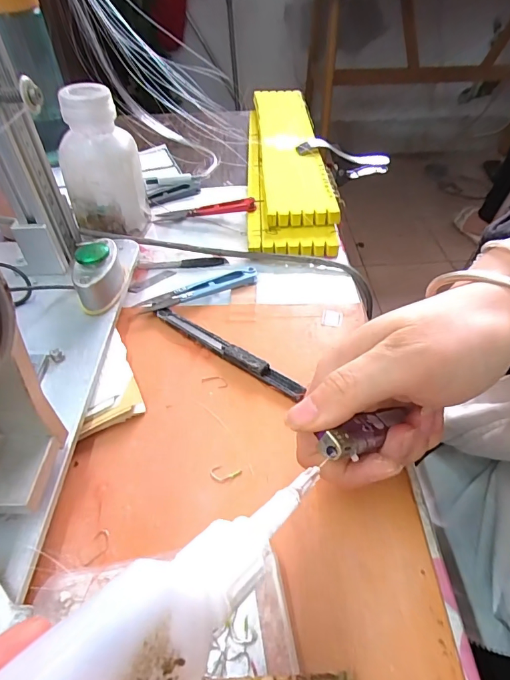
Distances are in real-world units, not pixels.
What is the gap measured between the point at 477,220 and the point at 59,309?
4.982ft

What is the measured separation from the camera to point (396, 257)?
4.771ft

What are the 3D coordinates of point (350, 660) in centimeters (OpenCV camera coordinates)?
(3.9, 13.1, 17.2)

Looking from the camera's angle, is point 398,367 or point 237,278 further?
point 237,278

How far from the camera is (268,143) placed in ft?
1.569

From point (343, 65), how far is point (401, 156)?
527mm

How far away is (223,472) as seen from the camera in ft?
0.755

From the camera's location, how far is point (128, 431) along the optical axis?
24.8 centimetres

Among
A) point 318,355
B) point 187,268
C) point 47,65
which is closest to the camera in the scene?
point 318,355

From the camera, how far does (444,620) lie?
180 millimetres

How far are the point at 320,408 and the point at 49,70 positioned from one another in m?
0.504

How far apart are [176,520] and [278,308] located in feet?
0.556

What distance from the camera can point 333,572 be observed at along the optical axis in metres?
0.196

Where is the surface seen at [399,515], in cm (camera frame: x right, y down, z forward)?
(7.3, 8.9, 21.2)

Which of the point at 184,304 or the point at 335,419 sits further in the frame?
the point at 184,304

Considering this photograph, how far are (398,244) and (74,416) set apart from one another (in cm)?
145.2

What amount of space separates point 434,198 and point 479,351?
1.816m

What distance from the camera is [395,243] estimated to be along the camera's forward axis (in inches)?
59.01

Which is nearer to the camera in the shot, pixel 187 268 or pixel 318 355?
pixel 318 355

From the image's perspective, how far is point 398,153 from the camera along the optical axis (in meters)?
1.905

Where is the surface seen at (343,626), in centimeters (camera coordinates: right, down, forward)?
(3.8, 12.4, 18.0)

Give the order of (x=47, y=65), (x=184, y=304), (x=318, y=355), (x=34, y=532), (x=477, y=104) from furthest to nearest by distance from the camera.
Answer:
(x=477, y=104) > (x=47, y=65) > (x=184, y=304) > (x=318, y=355) > (x=34, y=532)

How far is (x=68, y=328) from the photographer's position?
0.936ft
